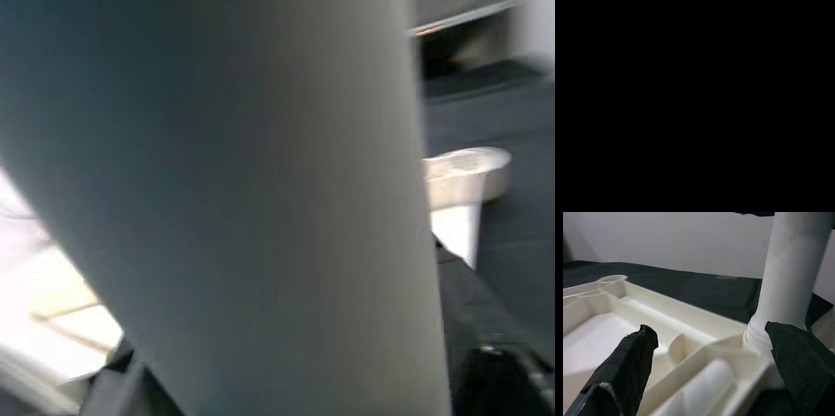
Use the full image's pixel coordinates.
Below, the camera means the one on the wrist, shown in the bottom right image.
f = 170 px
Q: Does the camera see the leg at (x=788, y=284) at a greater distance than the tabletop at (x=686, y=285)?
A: no
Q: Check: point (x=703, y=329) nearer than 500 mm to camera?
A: yes
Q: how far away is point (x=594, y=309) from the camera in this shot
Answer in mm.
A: 281 mm
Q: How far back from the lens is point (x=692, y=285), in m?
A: 0.457 m
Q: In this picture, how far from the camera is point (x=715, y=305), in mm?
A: 345 mm
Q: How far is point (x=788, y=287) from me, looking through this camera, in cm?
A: 12.6 cm
